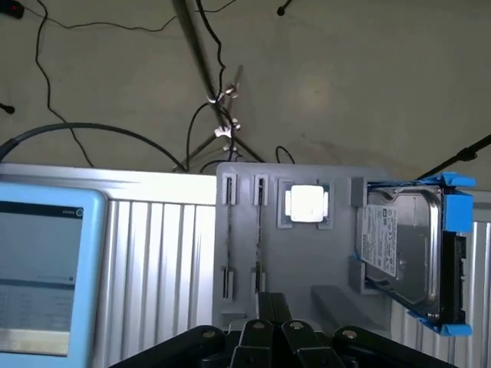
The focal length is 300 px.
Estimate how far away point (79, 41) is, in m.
1.230
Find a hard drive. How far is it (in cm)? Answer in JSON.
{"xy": [410, 245], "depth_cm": 24.2}
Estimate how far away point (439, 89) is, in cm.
123.9
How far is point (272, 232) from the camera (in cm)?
35.9
